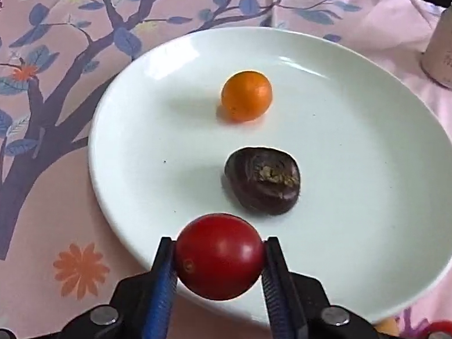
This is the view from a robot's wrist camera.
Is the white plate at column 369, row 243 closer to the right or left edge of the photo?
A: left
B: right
B
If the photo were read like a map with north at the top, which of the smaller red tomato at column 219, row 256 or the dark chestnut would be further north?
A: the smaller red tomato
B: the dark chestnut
B
